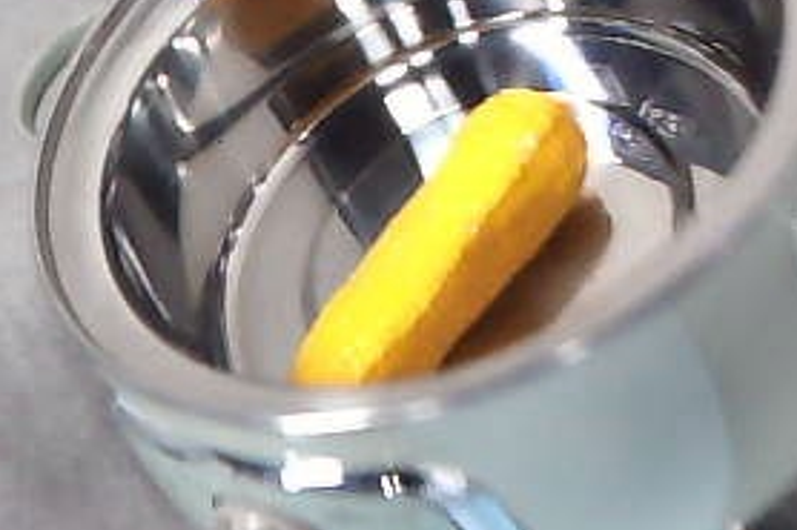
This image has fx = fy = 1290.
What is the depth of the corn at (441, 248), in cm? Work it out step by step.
True span: about 4.2 cm
Edge pixels: (395, 214), (503, 294)
Span in the image = sqrt((503 - 395)^2 + (294 - 214)^2) = 134 px
Depth = focal length * true span / span in the image = 1290 * 4.2 / 134 = 40.4 cm
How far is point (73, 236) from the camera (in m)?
0.391
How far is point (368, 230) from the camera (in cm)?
46.7
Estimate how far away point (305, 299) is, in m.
0.454
